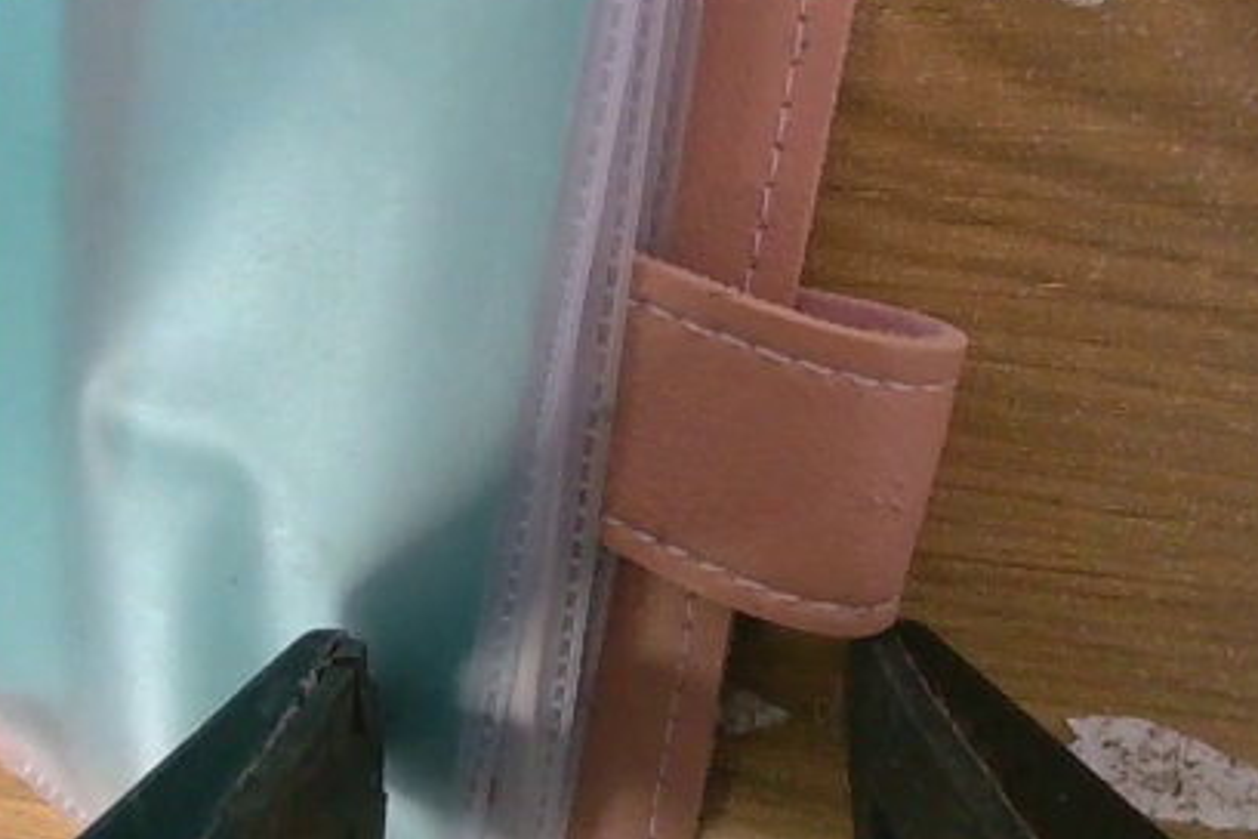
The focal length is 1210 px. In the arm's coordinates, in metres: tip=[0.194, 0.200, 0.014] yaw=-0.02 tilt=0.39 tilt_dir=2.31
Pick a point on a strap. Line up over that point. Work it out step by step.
Strap: at (775, 427)
Where the gripper would land: (618, 694)
Gap right in the image ≈ 0.012 m
Gap up in the image ≈ 0.025 m
Image right, in the arm's axes = (cos(yaw), sin(yaw)) = (cos(-0.02), sin(-0.02)) = (1.000, -0.020)
Image up, in the arm's axes = (-sin(yaw), cos(yaw)) = (0.020, 1.000)
Move = gap right × image right + gap up × image up = 0.012 × (1.000, -0.020) + 0.025 × (0.020, 1.000) = (0.013, 0.025) m
Target = tip + move = (0.194, 0.200) + (0.013, 0.025) = (0.207, 0.225) m
Distance to move = √(0.013² + 0.025²) = 0.028 m
Lined up already (within 0.02 m)? 0.028 ≥ 0.02, so no
